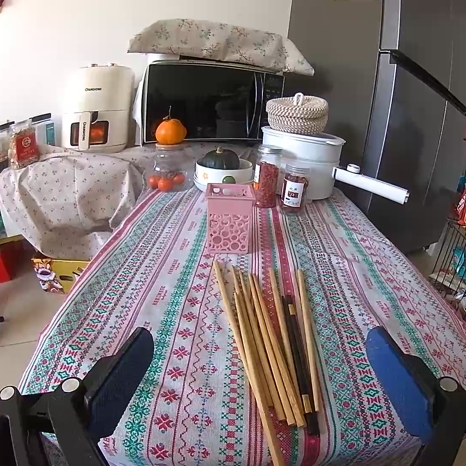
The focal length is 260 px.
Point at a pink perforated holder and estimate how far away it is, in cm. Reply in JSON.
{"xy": [229, 202], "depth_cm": 39.3}
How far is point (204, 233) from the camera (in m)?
0.493
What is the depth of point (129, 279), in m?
0.348
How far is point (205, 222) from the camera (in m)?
0.529
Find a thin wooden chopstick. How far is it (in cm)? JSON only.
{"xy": [288, 385], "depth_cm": 22.2}
